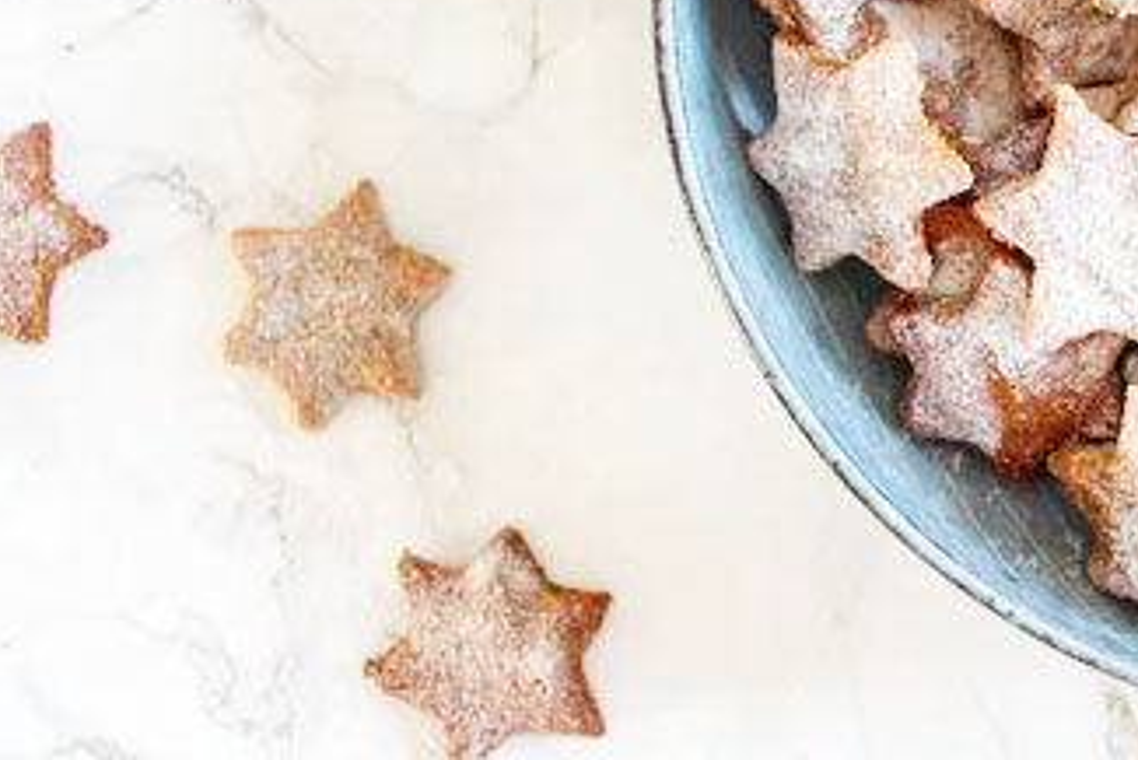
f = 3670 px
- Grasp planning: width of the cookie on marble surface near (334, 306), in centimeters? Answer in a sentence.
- From the image, the width of the cookie on marble surface near (334, 306) is estimated at 5.4 centimeters.
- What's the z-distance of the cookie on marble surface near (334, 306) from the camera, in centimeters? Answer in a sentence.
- Seen from the camera, the cookie on marble surface near (334, 306) lies at a depth of 78.9 centimeters.
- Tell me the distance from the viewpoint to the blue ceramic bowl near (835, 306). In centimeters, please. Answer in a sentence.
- The blue ceramic bowl near (835, 306) appears at a camera distance of 73.4 centimeters.
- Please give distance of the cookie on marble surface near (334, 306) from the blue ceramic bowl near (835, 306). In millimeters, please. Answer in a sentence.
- The segment joining the cookie on marble surface near (334, 306) and the blue ceramic bowl near (835, 306) has a length of 124 millimeters.
